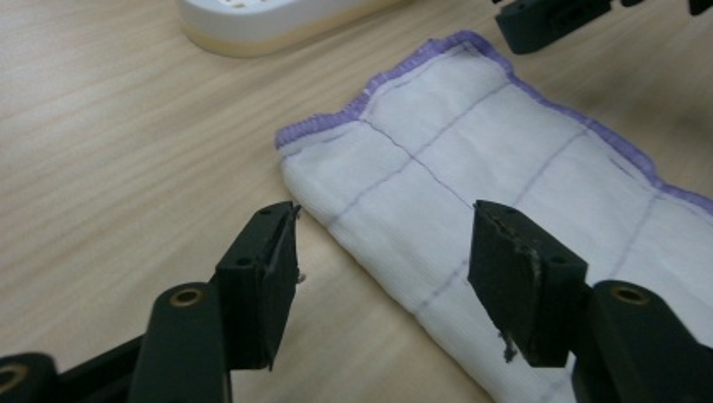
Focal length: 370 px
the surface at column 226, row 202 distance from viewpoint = 14.7 centimeters.
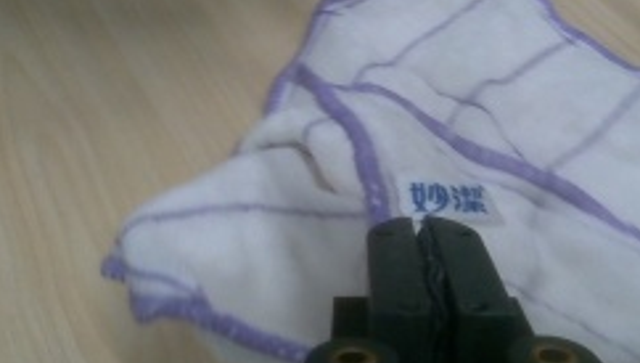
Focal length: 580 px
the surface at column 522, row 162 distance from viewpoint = 21.6 centimeters.
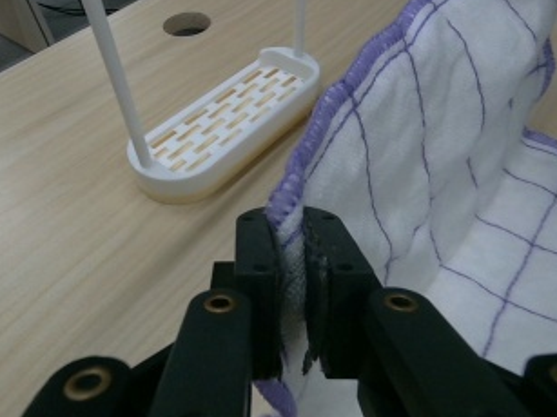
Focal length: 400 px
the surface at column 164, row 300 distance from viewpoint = 21.5 centimeters.
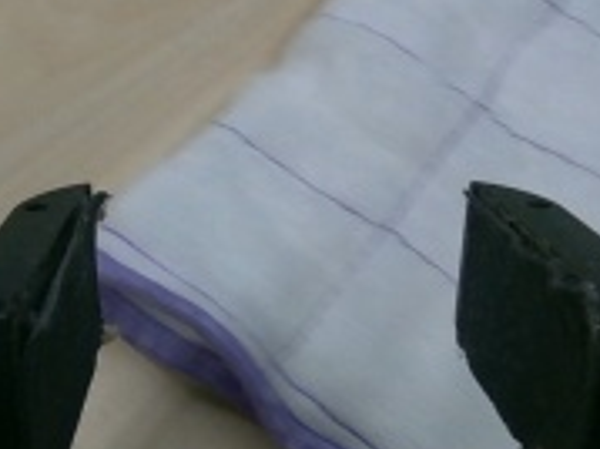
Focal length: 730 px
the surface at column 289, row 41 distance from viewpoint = 19.1 centimeters.
